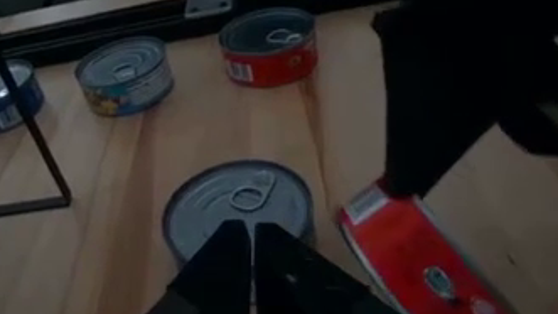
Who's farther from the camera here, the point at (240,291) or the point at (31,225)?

point at (31,225)

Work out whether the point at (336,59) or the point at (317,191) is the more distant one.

point at (336,59)

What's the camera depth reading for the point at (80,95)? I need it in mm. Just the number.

497

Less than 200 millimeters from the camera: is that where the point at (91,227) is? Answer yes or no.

no

